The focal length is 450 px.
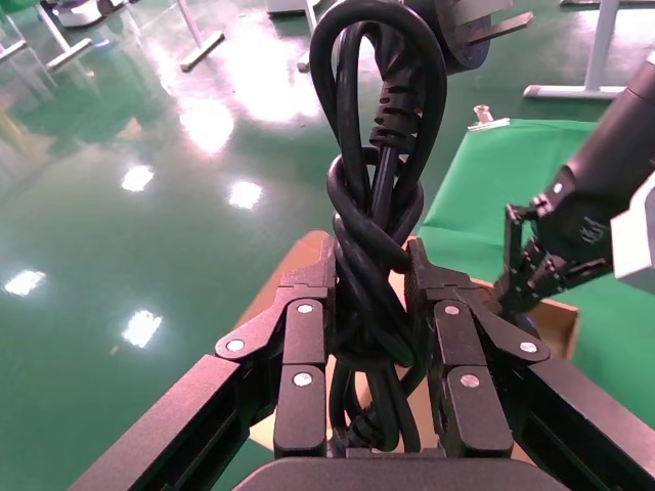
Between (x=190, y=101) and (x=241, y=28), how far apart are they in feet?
3.351

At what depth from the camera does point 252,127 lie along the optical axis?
8.084 feet

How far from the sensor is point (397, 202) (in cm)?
14.8

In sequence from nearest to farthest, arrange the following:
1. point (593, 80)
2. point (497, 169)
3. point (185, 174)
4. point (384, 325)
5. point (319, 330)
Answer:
point (319, 330) < point (384, 325) < point (497, 169) < point (593, 80) < point (185, 174)

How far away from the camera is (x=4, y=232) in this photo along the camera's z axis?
230.1 cm

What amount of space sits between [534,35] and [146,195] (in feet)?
7.323

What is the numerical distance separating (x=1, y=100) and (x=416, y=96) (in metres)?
4.333

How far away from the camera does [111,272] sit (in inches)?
76.06

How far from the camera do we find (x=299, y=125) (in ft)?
7.762

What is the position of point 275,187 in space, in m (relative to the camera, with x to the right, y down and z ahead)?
(-0.235, -0.265, 2.066)

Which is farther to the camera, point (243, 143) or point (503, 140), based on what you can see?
point (243, 143)

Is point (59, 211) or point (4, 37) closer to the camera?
point (59, 211)

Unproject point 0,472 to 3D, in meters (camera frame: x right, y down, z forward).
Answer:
(-1.019, 0.708, 1.415)

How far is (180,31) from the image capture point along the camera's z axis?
3710mm

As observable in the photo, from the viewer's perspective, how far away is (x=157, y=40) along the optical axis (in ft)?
12.073

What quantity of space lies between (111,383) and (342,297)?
1.649 m

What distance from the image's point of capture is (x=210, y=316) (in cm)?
164.8

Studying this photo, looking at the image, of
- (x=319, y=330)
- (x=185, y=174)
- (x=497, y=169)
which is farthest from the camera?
(x=185, y=174)

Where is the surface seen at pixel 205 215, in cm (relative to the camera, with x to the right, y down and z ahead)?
(-55.2, -13.6, 204.7)

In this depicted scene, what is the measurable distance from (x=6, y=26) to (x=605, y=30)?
546.6cm

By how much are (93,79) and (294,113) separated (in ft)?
6.249

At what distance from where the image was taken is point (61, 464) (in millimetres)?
1384

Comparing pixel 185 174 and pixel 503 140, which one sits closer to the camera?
pixel 503 140
